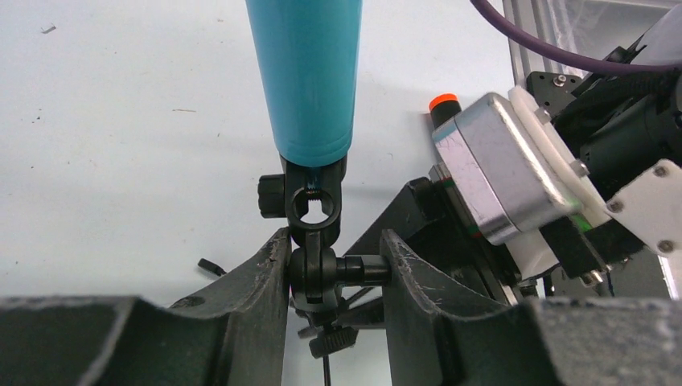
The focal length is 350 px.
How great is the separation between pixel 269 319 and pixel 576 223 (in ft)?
0.28

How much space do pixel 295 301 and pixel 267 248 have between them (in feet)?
0.08

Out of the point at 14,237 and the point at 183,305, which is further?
the point at 14,237

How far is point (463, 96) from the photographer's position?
420 millimetres

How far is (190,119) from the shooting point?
379mm

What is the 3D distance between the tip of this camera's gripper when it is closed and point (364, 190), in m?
0.22

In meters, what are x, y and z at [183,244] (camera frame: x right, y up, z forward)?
(-0.151, -0.048, 0.327)

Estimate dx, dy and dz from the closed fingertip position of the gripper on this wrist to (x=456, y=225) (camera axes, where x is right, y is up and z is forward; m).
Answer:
(0.051, 0.005, 0.003)

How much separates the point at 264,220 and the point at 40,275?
20.1 centimetres

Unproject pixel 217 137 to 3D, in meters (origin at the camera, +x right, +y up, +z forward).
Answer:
(-0.136, 0.060, 0.373)

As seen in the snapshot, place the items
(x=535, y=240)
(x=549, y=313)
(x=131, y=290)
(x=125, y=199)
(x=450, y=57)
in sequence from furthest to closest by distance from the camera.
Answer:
(x=450, y=57)
(x=125, y=199)
(x=131, y=290)
(x=535, y=240)
(x=549, y=313)

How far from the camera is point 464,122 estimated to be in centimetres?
10.8

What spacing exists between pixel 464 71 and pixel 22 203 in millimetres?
501

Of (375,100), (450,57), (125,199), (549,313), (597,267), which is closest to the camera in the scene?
(549,313)

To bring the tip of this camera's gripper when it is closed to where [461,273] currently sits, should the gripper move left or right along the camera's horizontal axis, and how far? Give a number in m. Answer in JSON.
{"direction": "right", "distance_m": 0.054}

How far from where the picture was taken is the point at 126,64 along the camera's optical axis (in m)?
0.40

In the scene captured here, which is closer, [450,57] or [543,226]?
[543,226]

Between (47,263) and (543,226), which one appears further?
(47,263)

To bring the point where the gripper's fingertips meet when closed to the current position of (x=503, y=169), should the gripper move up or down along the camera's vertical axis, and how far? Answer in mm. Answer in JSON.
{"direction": "up", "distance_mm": 26}

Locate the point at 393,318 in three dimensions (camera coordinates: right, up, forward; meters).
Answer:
(0.015, -0.037, 0.103)

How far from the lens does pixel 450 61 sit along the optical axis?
17.35 inches

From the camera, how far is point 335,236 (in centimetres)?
13.4

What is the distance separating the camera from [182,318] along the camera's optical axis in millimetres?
42

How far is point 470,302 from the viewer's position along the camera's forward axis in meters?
0.07

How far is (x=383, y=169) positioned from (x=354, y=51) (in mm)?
275

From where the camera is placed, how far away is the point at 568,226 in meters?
0.10

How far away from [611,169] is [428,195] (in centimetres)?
8.1
